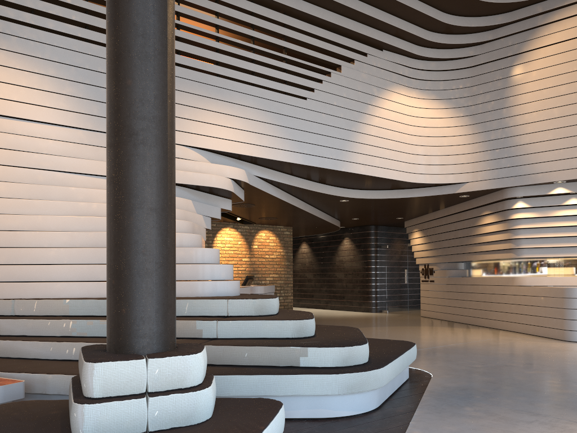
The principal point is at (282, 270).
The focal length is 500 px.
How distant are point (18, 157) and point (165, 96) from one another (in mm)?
3561

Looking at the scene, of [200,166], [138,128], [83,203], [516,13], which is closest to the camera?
[138,128]

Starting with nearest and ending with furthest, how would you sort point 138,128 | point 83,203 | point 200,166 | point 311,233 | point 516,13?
1. point 138,128
2. point 83,203
3. point 200,166
4. point 516,13
5. point 311,233

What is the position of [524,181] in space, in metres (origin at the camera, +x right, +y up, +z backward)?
(4.25, 1.56, -8.74)

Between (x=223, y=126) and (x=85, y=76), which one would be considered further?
(x=223, y=126)

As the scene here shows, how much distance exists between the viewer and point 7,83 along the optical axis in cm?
544

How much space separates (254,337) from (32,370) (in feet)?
6.02

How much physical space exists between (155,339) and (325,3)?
7016mm

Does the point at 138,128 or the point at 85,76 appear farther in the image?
the point at 85,76

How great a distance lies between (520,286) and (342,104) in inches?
204

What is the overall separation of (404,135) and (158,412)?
26.6 feet

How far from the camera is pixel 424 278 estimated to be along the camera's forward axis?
13502mm

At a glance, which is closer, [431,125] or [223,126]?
[223,126]

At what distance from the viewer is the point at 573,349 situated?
291 inches

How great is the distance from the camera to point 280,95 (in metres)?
7.60

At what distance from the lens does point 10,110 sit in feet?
17.8

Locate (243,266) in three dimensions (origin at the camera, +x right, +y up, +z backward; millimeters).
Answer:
(-1038, 87, -13020)

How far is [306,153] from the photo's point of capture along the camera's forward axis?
310 inches

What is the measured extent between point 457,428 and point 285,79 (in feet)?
19.3

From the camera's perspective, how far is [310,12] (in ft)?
25.5

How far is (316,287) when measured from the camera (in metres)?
17.3

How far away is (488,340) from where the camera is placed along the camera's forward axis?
8.48 meters

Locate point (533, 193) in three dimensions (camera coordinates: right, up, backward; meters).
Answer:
(4.46, 1.37, -8.83)
